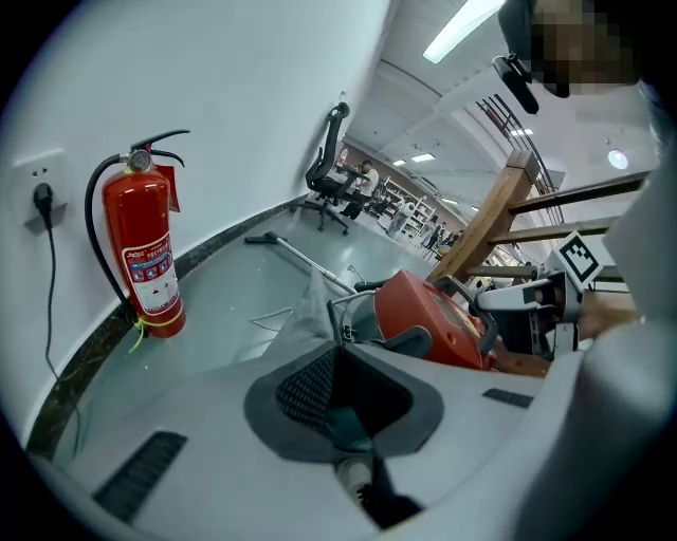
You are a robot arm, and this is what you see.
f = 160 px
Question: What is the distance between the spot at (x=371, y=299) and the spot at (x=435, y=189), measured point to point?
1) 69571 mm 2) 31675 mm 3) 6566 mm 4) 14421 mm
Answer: 3

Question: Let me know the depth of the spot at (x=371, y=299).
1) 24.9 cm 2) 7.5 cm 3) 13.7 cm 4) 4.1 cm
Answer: 1

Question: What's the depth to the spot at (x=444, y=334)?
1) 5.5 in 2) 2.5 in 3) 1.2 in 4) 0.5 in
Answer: 1

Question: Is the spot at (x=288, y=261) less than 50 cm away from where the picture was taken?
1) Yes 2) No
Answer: 2

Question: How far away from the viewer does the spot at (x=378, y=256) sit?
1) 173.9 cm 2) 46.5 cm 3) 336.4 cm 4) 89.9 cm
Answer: 1

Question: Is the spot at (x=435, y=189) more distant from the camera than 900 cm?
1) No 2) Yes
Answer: 1

